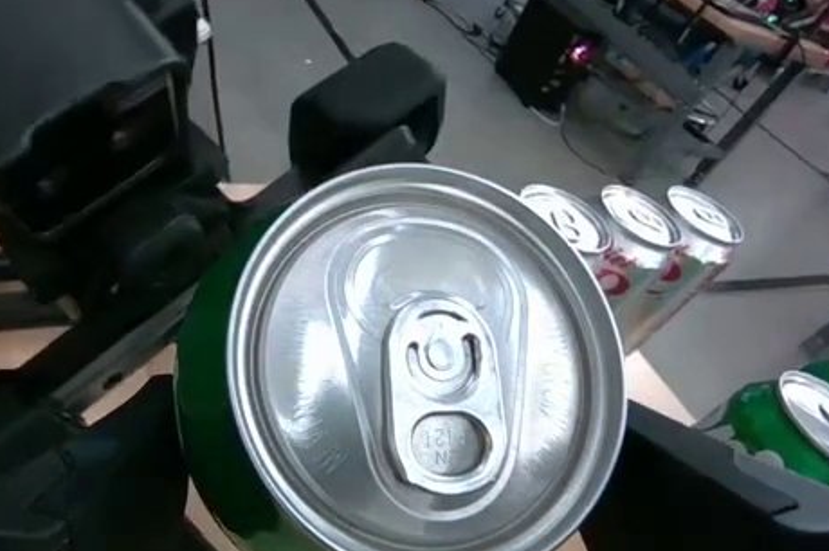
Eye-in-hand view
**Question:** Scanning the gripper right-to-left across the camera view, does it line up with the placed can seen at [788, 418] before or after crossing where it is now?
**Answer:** before

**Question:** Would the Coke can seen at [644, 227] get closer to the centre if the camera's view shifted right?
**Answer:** yes

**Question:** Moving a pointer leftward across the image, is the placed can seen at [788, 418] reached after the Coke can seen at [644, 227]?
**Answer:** no

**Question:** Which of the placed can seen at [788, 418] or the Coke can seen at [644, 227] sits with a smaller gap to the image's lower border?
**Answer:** the placed can

